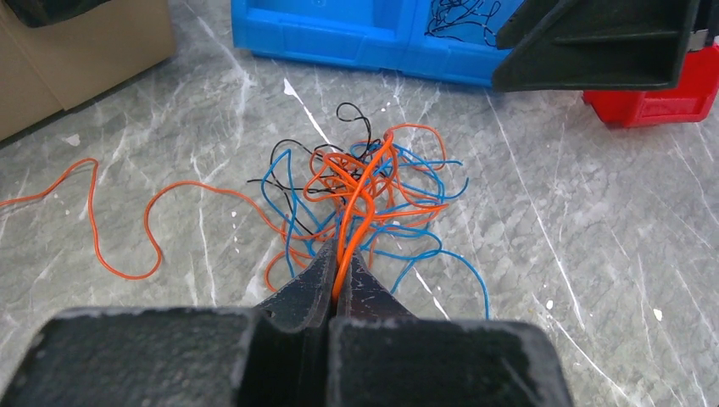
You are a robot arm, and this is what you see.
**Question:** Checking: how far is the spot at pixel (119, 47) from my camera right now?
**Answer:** 273 mm.

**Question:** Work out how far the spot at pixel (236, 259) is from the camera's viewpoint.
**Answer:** 263 mm.

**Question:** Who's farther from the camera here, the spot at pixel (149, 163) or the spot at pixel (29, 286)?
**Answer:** The spot at pixel (149, 163).

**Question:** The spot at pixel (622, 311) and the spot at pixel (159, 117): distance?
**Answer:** 425 mm.

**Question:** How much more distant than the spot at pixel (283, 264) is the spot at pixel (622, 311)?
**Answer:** 41 mm.

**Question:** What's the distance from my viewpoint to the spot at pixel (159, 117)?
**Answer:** 302 mm.

